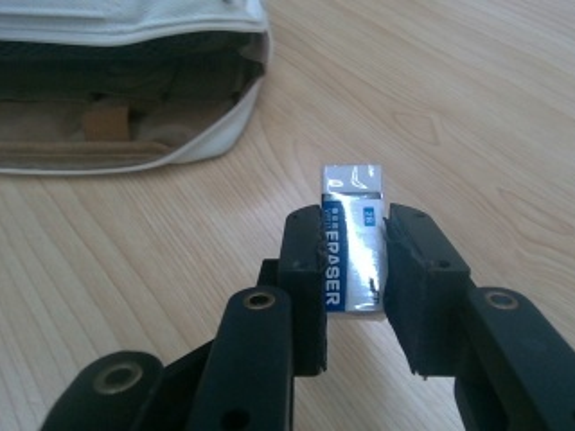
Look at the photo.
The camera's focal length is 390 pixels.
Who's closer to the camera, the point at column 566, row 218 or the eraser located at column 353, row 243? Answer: eraser located at column 353, row 243
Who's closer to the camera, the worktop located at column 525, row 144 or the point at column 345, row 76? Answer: worktop located at column 525, row 144
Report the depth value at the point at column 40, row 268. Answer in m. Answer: 0.191
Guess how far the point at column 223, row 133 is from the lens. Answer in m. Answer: 0.201
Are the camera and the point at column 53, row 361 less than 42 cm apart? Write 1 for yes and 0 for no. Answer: 1
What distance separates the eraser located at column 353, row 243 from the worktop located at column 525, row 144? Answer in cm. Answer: 14.7
